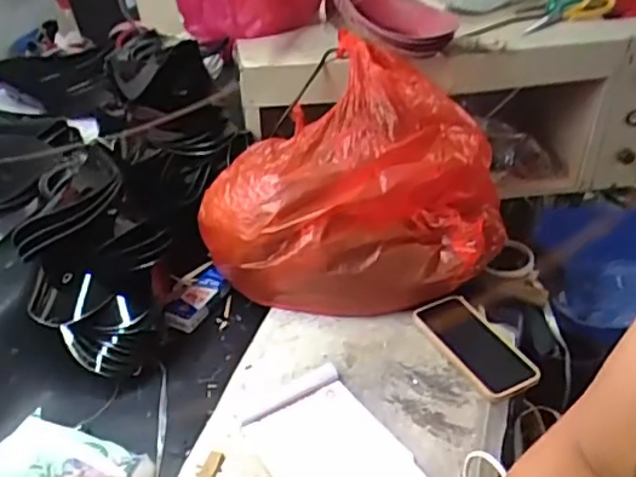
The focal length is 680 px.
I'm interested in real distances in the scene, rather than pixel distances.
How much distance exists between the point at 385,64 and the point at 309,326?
0.357m

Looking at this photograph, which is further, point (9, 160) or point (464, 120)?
point (9, 160)

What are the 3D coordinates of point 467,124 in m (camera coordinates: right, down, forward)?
(0.195, -0.150, 0.888)

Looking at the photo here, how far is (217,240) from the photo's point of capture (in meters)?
0.887

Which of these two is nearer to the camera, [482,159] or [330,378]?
[330,378]

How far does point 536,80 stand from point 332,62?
0.323 m

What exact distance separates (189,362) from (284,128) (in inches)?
13.49

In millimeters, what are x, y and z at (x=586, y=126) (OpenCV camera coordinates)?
(435, -181, 1096)

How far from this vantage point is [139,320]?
0.818 meters

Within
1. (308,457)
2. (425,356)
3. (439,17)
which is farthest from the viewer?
(439,17)

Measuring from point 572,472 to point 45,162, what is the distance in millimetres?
893

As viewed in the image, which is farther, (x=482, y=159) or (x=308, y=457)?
(x=482, y=159)

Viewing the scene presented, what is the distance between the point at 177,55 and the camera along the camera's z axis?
3.116 feet

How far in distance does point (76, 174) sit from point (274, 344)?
0.363 meters

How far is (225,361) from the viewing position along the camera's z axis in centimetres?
86.2

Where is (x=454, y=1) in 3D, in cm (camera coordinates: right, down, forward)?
(21.5, -37.1, 106.3)

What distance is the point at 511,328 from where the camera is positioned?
2.907ft

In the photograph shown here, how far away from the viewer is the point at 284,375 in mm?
804

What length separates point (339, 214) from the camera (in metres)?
0.836

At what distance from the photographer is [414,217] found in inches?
34.33

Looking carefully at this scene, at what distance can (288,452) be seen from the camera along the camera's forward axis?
0.735 m

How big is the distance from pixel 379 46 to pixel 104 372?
55.3 centimetres

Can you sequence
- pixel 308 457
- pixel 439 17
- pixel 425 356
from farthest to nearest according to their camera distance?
pixel 439 17, pixel 425 356, pixel 308 457
